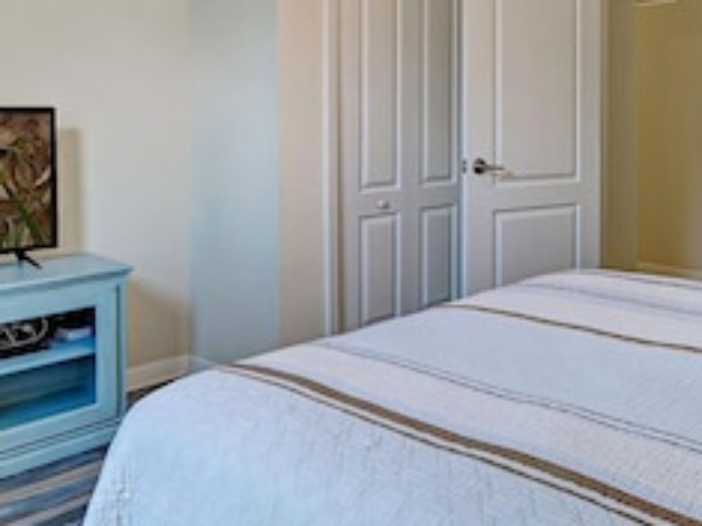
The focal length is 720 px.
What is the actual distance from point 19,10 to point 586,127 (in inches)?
94.8

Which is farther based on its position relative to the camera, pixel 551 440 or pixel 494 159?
pixel 494 159

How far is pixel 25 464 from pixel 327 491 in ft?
6.88

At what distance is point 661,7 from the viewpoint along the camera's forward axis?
4567 mm

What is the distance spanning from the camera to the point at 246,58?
304cm

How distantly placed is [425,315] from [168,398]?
543mm

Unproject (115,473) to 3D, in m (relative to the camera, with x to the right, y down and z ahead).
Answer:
(-0.34, 0.32, 1.34)

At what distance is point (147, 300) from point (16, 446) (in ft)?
2.68

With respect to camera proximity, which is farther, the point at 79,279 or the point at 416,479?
the point at 79,279

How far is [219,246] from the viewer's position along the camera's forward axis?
3.32m

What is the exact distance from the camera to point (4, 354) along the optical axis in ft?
9.14

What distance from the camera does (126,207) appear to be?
3.31m

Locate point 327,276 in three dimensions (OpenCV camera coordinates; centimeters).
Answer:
(-5, 4, 313)

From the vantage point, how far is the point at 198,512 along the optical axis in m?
1.16

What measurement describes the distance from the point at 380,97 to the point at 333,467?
7.97 feet

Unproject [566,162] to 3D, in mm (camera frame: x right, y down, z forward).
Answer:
(1049, -480, 3281)

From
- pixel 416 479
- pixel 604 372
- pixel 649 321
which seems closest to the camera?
pixel 416 479

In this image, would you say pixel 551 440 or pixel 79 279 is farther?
pixel 79 279

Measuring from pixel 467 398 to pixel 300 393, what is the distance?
26 cm

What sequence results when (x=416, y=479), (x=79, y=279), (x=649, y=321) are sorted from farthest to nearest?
(x=79, y=279)
(x=649, y=321)
(x=416, y=479)

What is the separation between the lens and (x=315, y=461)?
101 cm

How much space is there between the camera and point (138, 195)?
3.34m

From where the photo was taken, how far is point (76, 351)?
9.42ft
